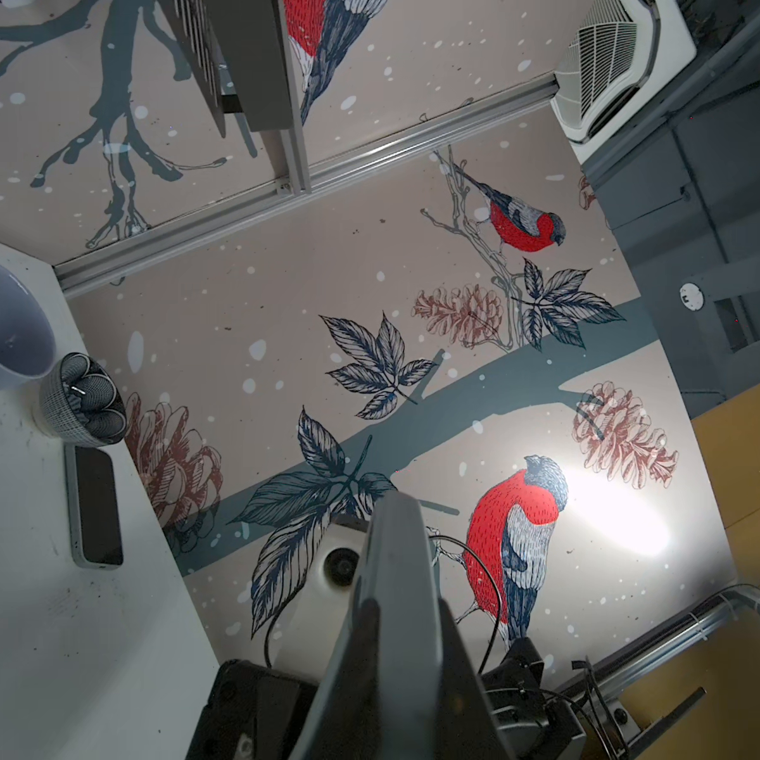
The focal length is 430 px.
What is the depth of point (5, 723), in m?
0.335
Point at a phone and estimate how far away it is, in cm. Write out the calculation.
Position in the image: (97, 550)
Opposite edges: (68, 508), (116, 504)
Size in the image = √((116 - 68)² + (508 - 504)²) = 48 px
Real size ≈ 5.9 cm
Distance = focal length · real size / size in the image = 430 · 5.9 / 48 = 52.9 cm
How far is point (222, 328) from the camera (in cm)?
75.1
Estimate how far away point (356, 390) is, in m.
0.767
